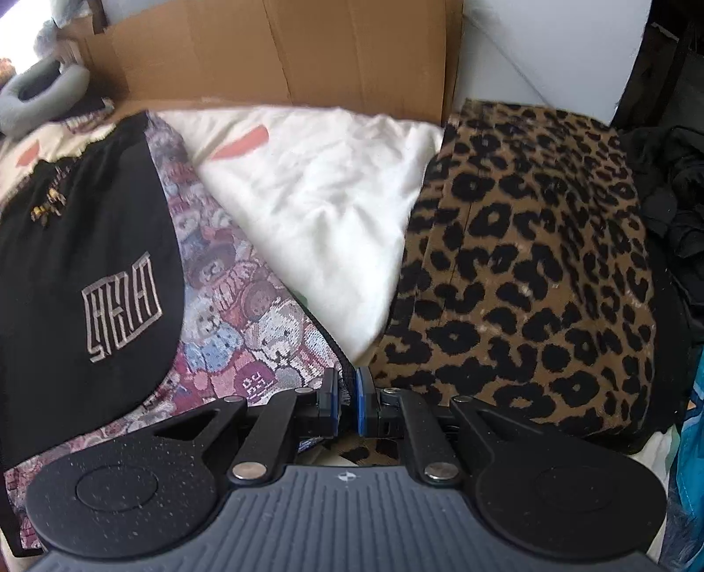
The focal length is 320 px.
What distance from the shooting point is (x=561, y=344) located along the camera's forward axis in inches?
5.85

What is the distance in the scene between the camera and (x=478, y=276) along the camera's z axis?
0.170 metres

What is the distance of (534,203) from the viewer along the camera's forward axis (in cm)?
16.9

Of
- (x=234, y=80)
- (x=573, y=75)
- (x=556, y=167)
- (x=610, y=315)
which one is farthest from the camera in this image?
(x=234, y=80)

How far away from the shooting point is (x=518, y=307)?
160mm

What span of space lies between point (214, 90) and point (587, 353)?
61.7cm

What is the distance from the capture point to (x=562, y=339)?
0.149m

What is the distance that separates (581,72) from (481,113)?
16.8cm

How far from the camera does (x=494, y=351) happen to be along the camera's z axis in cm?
16.5

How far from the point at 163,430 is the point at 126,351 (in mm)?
187

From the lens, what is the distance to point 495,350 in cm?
16.5

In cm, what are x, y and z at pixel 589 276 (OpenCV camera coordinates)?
(15.2, -1.2, 16.5)

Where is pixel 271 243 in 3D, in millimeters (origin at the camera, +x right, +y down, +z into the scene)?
(-62, -43, 260)

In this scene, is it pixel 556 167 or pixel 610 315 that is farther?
pixel 556 167

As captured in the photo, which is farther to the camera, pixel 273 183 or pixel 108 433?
pixel 273 183

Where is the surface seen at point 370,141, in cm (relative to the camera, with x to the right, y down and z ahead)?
(2.4, -16.2, 31.5)

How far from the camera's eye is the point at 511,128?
0.214 meters

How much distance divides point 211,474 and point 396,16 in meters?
0.382

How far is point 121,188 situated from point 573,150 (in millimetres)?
470

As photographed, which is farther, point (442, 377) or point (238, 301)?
point (238, 301)

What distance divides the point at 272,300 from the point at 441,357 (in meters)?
0.112

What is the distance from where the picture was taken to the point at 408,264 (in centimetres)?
19.2

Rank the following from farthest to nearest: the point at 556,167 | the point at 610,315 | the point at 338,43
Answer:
the point at 338,43, the point at 556,167, the point at 610,315
